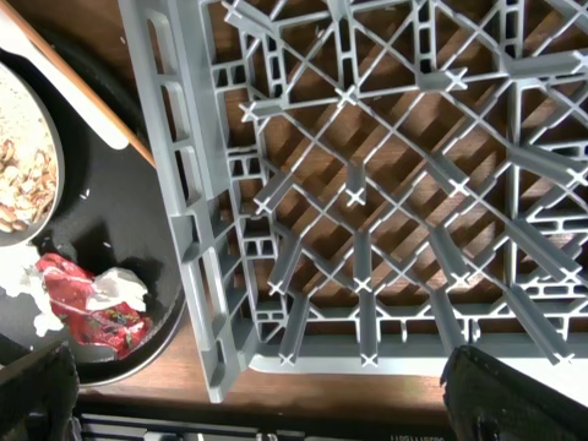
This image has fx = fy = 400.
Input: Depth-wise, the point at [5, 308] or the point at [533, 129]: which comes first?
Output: The point at [533, 129]
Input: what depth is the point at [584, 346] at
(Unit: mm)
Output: About 308 mm
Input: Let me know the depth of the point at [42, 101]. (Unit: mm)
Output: About 326 mm
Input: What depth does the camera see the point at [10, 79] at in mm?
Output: About 319 mm
